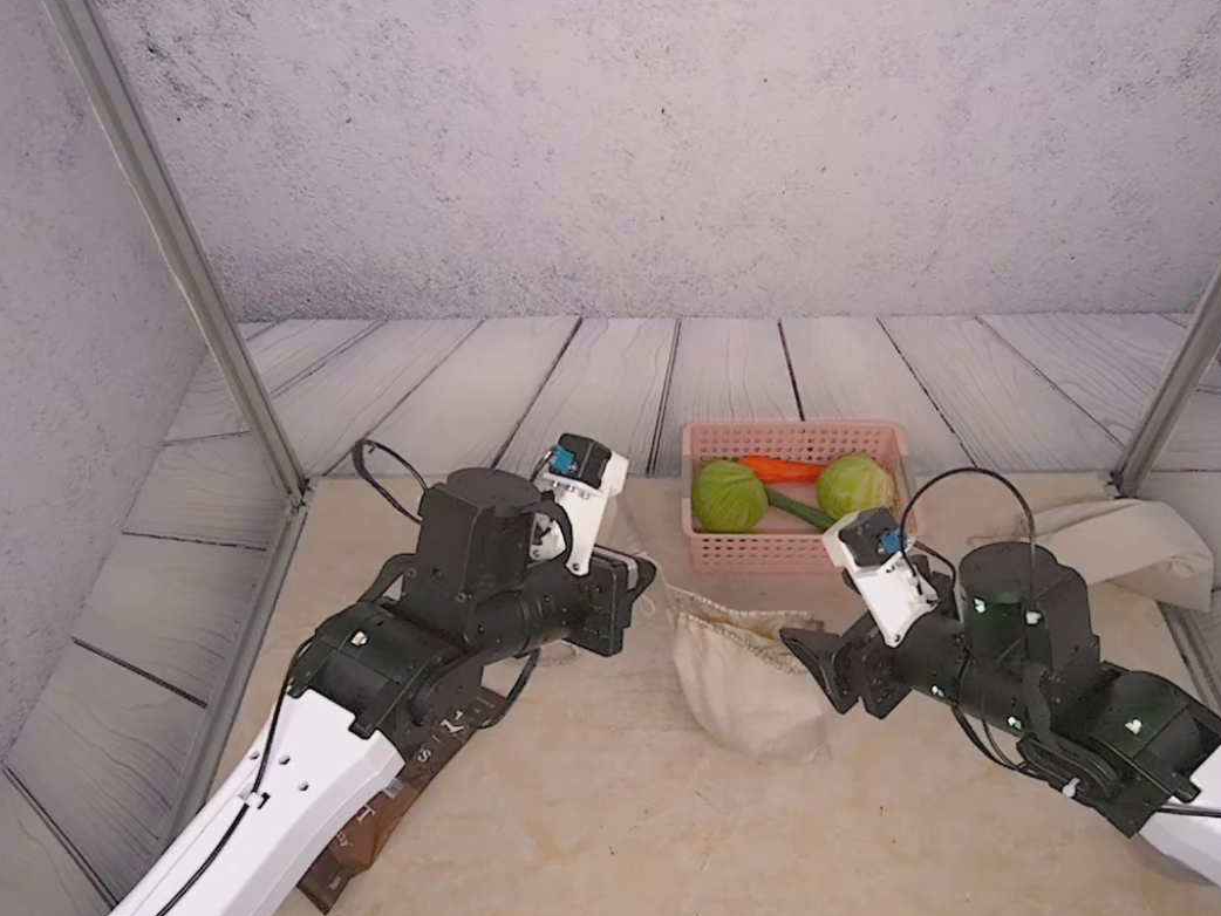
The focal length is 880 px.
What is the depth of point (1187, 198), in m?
0.970
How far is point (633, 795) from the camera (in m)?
0.940
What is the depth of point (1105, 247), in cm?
101.1
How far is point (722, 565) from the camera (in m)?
1.100
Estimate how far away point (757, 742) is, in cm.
84.2
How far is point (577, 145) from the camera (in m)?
0.926
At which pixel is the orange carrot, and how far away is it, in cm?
(770, 469), 122.0 cm
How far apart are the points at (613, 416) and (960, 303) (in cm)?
45.6
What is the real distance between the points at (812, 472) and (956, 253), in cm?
33.0
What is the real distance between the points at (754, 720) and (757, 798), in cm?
15.3
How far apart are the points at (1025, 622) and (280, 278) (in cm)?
91.1
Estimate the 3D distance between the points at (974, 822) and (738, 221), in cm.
69.4
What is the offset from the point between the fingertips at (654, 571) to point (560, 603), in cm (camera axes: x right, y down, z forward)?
-6.2, 1.9, -10.8
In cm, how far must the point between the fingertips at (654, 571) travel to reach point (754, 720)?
20.8
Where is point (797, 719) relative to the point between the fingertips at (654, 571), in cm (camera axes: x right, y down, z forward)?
13.1, 14.1, 11.7
